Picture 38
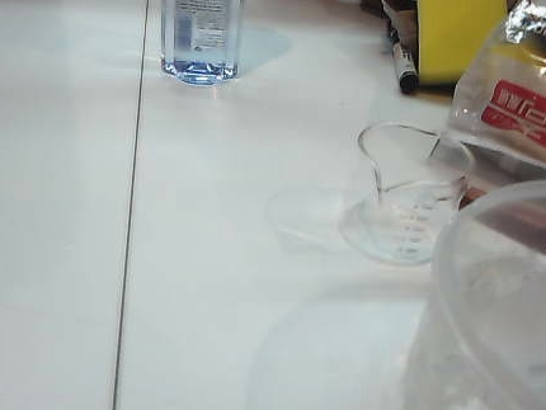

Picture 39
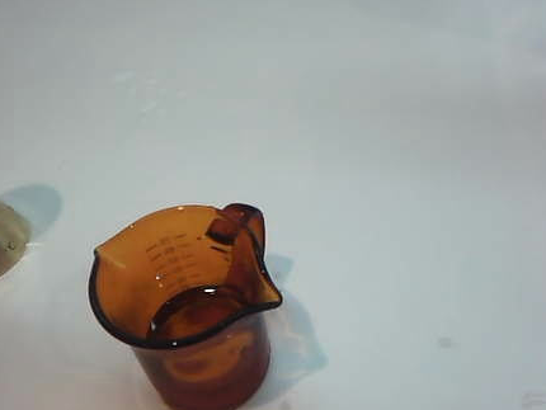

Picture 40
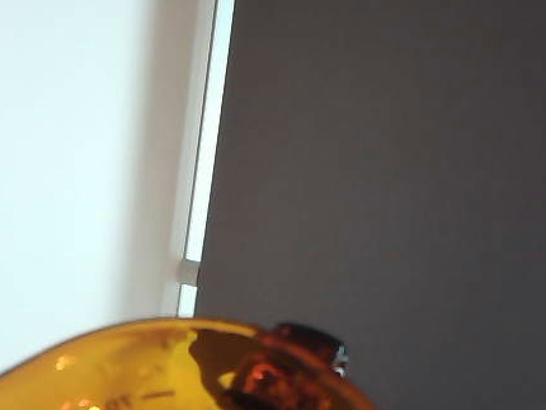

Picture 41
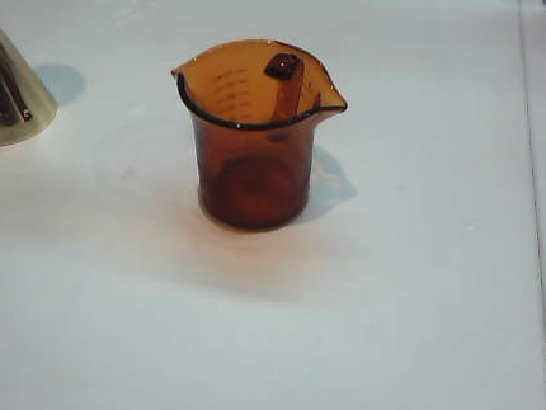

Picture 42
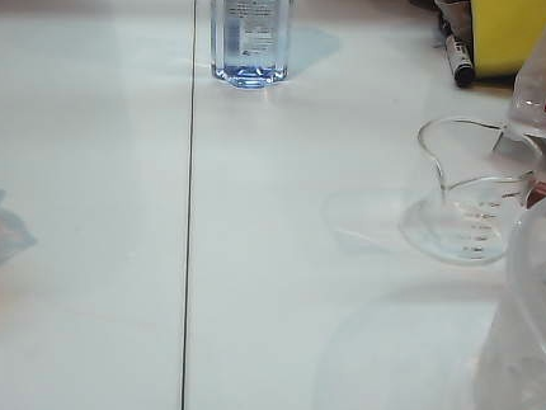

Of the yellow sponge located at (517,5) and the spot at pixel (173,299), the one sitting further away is the yellow sponge located at (517,5).
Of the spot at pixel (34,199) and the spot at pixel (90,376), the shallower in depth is the spot at pixel (90,376).
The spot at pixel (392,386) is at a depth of 238 millimetres.
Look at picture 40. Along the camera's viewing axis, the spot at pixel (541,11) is 402 millimetres out.
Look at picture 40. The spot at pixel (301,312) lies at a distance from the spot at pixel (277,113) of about 165 millimetres.
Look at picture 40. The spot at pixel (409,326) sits 442 millimetres from the camera.
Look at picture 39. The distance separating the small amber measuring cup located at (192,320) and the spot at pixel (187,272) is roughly 21 millimetres.
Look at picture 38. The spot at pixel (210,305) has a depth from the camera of 268 millimetres.
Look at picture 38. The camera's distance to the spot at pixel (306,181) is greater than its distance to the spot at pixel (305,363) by 113 millimetres.
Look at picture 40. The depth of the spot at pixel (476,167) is 421 millimetres.
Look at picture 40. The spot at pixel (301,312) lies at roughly 474 millimetres from the camera.
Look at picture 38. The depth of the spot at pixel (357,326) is 270 millimetres.
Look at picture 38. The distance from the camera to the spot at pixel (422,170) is 388 millimetres.
